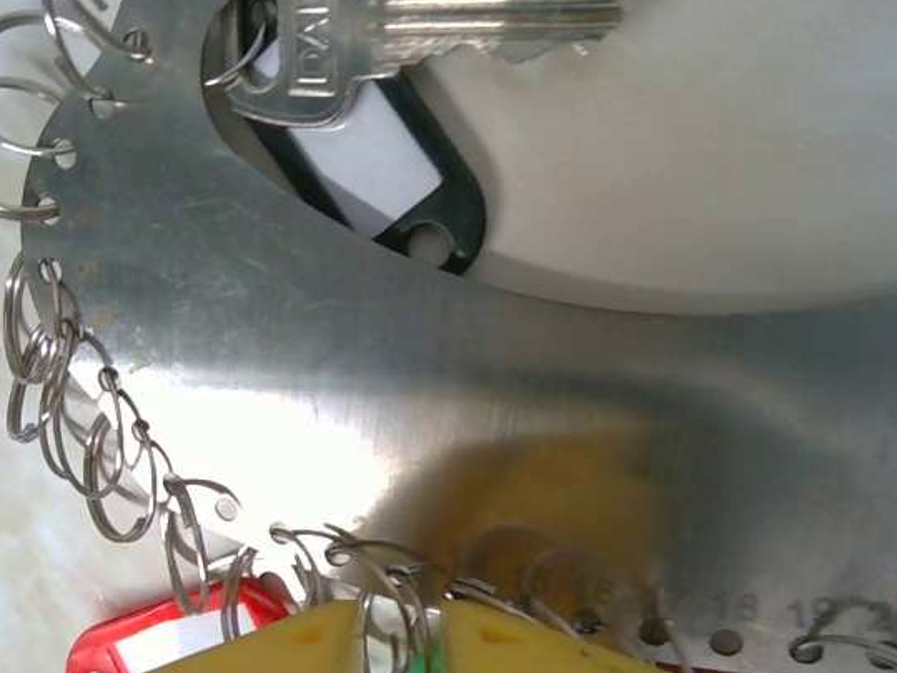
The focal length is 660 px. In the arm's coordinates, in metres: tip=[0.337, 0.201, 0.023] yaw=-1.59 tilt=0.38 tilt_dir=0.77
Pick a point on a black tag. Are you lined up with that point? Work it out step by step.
Black tag: pixel (381, 179)
Where the gripper would land: (416, 605)
Error right in the picture ≈ -0.006 m
Error up in the picture ≈ 0.064 m
Picture right, in the arm's axes = (cos(yaw), sin(yaw)) = (cos(-1.59), sin(-1.59)) = (-0.019, -1.000)
Picture up, in the arm's axes = (-sin(yaw), cos(yaw)) = (1.000, -0.019)
Move = error right × picture right + error up × picture up = -0.006 × (-0.019, -1.000) + 0.064 × (1.000, -0.019) = (0.064, 0.005) m
Goal = tip + move = (0.337, 0.201) + (0.064, 0.005) = (0.401, 0.206) m
Distance to move = √(0.064² + 0.005²) = 0.064 m
Lined up (within 0.02 m)? 0.064 ≥ 0.02, so no
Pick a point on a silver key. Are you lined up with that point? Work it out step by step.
Silver key: pixel (431, 29)
Where the gripper would land: (416, 605)
Error right in the picture ≈ 0.002 m
Error up in the picture ≈ 0.082 m
Picture right, in the arm's axes = (cos(yaw), sin(yaw)) = (cos(-1.59), sin(-1.59)) = (-0.019, -1.000)
Picture up, in the arm's axes = (-sin(yaw), cos(yaw)) = (1.000, -0.019)
Move = error right × picture right + error up × picture up = 0.002 × (-0.019, -1.000) + 0.082 × (1.000, -0.019) = (0.082, -0.004) m
Goal = tip + move = (0.337, 0.201) + (0.082, -0.004) = (0.419, 0.197) m
Distance to move = √(0.082² + (-0.004)²) = 0.082 m
Lined up (within 0.02 m)? 0.082 ≥ 0.02, so no
